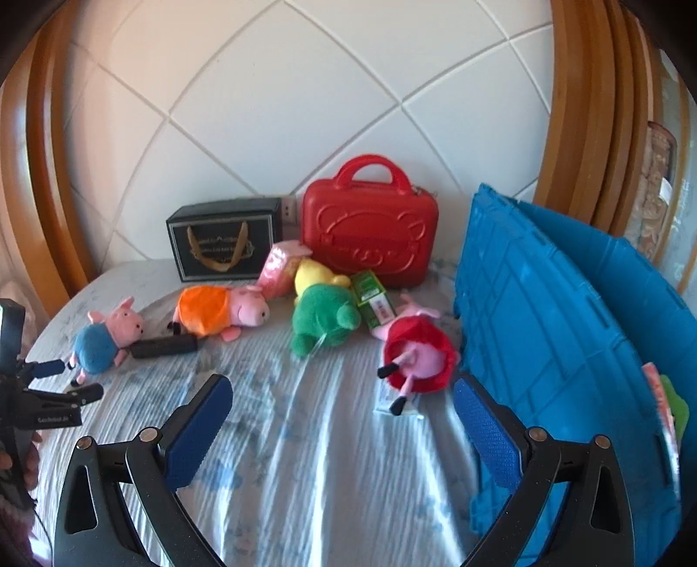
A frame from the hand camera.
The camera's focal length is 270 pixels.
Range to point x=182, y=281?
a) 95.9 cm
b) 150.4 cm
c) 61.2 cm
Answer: c) 61.2 cm
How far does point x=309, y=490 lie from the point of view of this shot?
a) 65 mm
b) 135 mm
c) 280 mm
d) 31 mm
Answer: c) 280 mm
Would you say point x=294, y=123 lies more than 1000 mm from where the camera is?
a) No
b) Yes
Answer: a) No
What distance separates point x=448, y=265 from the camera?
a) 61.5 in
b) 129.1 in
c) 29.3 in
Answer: c) 29.3 in
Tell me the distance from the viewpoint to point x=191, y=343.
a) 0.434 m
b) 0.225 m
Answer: a) 0.434 m
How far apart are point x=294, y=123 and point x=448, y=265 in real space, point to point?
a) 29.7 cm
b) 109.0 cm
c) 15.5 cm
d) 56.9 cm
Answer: d) 56.9 cm
